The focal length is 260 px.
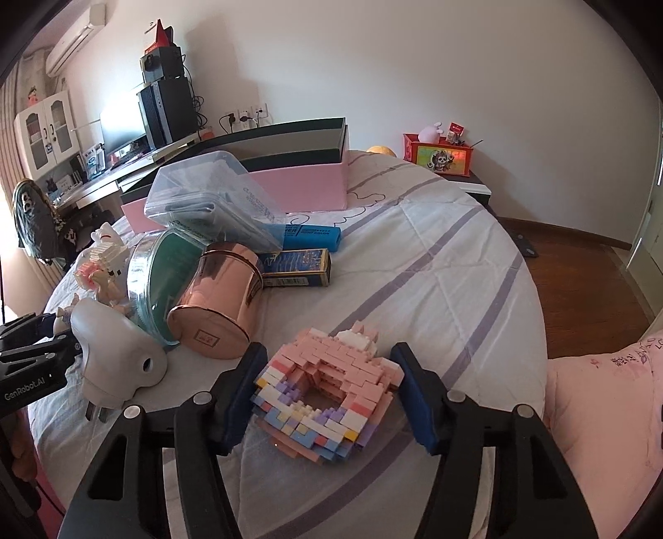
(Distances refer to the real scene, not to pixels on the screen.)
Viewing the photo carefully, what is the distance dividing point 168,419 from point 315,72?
144.3 centimetres

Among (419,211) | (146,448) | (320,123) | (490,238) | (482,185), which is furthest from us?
(482,185)

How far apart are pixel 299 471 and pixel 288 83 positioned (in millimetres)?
1475

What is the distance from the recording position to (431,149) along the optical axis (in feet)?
3.316

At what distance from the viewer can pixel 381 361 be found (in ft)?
0.320

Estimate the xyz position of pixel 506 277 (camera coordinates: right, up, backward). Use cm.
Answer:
(12.3, 0.4, -14.4)

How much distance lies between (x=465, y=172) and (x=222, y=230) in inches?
51.01

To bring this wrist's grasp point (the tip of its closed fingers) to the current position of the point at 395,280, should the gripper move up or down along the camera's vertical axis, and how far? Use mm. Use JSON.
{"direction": "up", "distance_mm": 39}

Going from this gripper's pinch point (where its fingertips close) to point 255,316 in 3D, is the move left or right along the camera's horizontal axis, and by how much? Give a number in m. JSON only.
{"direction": "left", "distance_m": 0.041}

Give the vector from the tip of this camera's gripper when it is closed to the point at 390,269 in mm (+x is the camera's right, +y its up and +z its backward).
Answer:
(40, 46, -33)

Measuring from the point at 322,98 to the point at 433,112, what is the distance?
592 mm

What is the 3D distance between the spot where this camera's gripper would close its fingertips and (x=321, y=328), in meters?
0.014

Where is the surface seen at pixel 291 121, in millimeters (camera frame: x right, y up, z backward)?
(-194, 881, -1174)

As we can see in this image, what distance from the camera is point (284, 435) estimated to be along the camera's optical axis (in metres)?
0.078

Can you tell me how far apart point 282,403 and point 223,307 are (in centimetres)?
5.4

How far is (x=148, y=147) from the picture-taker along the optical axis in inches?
41.89

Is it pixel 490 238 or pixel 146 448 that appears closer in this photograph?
pixel 146 448

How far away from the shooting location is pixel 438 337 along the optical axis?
0.396 ft

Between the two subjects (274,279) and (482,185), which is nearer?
(274,279)

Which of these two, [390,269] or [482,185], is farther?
[482,185]

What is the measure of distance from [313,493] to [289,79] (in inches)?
58.56

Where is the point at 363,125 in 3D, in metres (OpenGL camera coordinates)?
(0.194, 0.838, -1.156)

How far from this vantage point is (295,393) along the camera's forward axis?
0.091 metres

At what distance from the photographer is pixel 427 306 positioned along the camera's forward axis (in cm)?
13.6

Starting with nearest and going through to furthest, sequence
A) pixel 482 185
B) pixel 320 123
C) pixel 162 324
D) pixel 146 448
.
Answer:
pixel 146 448 < pixel 162 324 < pixel 320 123 < pixel 482 185

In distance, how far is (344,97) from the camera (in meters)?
1.058

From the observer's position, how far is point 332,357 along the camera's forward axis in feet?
0.316
